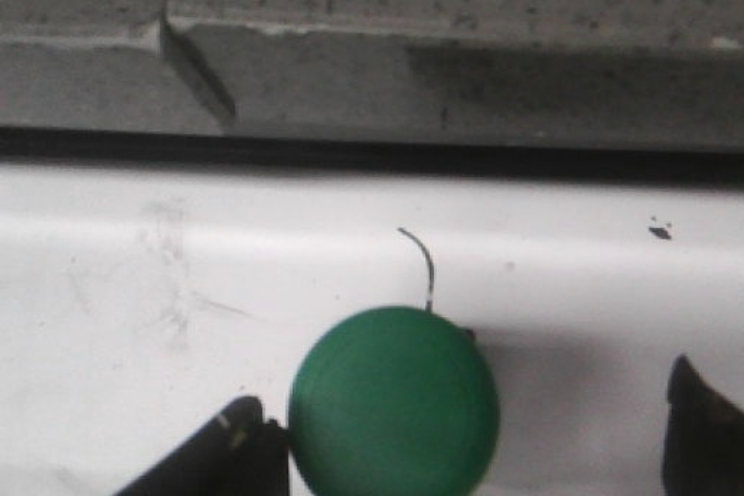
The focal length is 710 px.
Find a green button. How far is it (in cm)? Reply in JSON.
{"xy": [392, 403], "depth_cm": 12.8}
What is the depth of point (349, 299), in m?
0.209
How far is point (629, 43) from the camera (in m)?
0.123
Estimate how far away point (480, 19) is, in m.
0.124
